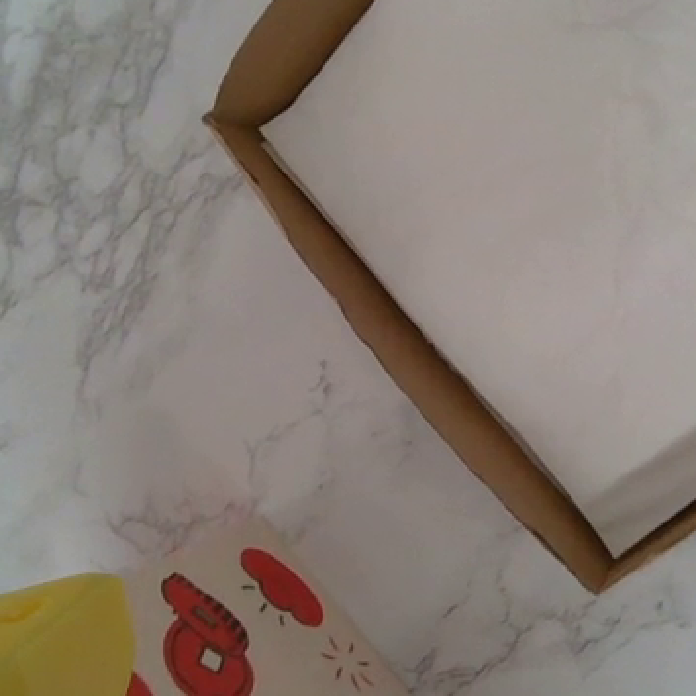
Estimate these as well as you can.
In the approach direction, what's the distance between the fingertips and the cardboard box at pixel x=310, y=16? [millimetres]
216 millimetres.
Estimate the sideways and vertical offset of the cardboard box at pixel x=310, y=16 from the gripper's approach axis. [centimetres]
4.6 centimetres to the left and 5.6 centimetres up.
